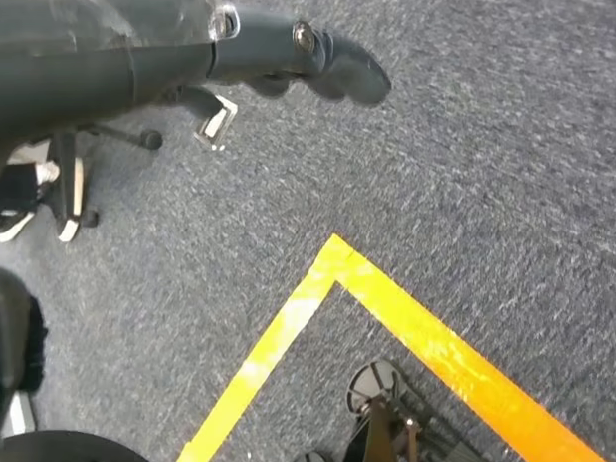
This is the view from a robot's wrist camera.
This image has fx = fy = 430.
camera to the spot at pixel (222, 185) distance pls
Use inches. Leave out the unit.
43
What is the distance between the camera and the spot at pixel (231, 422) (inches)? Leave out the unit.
35
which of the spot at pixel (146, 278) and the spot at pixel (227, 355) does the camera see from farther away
spot at pixel (146, 278)
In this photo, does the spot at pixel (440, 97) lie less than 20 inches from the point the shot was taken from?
no
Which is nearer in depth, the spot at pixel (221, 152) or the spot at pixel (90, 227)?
spot at pixel (221, 152)
